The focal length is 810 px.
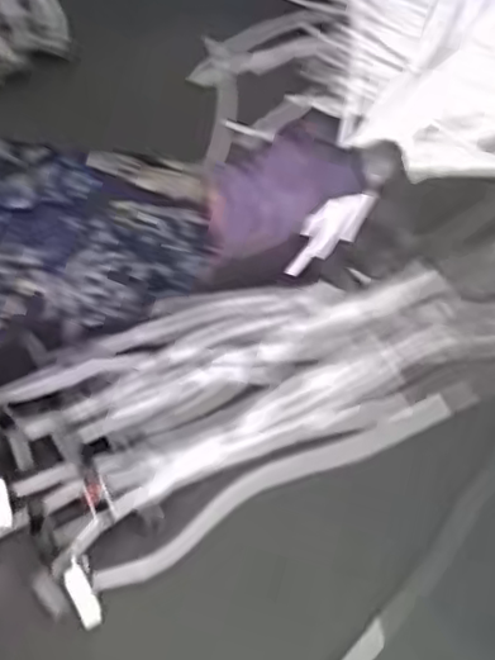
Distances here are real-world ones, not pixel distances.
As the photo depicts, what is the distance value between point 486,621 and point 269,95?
49.1 centimetres

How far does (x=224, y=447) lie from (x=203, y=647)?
4.59 inches

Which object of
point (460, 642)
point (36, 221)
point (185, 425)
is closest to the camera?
point (36, 221)

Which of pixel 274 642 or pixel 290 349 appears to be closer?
pixel 274 642

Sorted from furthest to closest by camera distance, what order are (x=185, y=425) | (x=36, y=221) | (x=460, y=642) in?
(x=185, y=425) → (x=460, y=642) → (x=36, y=221)

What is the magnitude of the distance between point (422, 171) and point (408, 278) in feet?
0.421

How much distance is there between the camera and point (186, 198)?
17.49 inches

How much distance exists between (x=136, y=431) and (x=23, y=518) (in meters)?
0.084

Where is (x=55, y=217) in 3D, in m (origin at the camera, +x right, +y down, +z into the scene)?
(-0.100, -0.059, 0.423)

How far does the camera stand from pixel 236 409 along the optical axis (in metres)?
0.535

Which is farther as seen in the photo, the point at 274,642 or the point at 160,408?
the point at 160,408

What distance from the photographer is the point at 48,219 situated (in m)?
0.422

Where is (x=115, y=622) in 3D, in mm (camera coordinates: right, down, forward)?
(-76, 170, 485)

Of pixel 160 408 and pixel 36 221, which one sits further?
pixel 160 408

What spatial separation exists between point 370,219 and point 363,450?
0.150 meters

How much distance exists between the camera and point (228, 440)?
522mm

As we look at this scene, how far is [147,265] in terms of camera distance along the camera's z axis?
0.449m

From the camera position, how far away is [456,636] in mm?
477

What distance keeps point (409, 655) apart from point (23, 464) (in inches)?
10.12

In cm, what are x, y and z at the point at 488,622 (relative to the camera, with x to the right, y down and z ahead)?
(14.2, 17.1, 47.9)

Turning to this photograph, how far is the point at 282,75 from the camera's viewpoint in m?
0.744

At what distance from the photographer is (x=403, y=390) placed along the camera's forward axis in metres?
0.551

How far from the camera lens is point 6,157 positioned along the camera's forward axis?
0.427 meters
